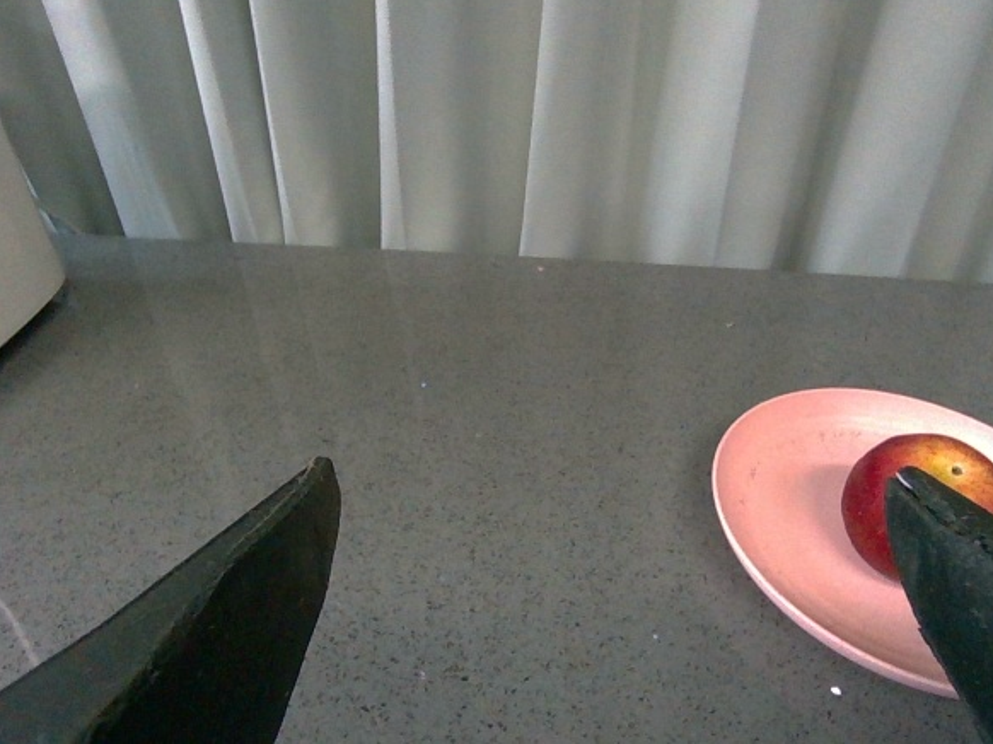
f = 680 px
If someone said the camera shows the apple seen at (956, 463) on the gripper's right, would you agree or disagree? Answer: agree
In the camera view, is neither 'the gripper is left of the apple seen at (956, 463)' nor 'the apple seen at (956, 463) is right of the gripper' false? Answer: yes
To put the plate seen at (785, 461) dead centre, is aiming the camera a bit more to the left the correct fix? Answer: no
